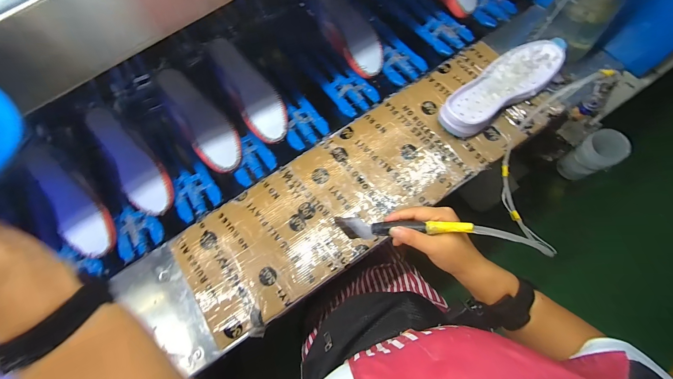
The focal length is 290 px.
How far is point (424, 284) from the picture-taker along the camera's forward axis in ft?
2.312

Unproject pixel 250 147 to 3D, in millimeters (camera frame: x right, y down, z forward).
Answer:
(-195, -96, 661)

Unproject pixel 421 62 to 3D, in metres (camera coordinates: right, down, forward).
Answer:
(0.208, -0.313, 0.715)

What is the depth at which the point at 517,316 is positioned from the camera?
0.341 m

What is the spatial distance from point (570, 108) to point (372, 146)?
0.421 m

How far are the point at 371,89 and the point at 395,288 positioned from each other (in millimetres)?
490

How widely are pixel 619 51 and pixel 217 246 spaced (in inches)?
37.26

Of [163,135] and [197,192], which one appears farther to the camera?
[163,135]

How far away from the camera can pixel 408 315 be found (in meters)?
0.424

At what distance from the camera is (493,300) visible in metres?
0.344

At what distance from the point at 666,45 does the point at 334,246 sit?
75.9cm

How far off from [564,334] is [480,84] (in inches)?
18.72

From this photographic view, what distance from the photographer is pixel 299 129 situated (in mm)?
669

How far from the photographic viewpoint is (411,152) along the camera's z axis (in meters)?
0.585

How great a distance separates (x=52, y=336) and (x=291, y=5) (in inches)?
33.19

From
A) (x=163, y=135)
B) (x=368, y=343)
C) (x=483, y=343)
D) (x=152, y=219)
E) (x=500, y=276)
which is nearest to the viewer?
(x=483, y=343)

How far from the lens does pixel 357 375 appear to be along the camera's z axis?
27.3cm

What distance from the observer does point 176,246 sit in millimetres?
562

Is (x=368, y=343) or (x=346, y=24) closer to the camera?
(x=368, y=343)

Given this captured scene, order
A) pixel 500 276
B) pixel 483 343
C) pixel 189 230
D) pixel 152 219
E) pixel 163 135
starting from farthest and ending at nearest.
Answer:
pixel 163 135 → pixel 152 219 → pixel 189 230 → pixel 500 276 → pixel 483 343

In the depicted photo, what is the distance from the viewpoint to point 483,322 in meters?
0.357

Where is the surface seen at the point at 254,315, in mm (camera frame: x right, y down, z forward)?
(-143, 218, 505)

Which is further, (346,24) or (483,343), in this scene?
(346,24)
